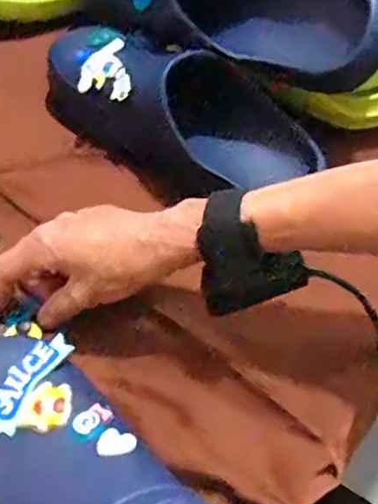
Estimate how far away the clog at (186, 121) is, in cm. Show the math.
Opposite edges: (54, 40), (293, 178)
Actual size: about 22.4 cm
Size in pixels = sqrt((293 - 54)^2 + (178 - 40)^2) = 276 px
Focal length: about 630 px
Distance = focal length * actual size / size in pixels = 630 * 22.4 / 276 = 51.1 cm
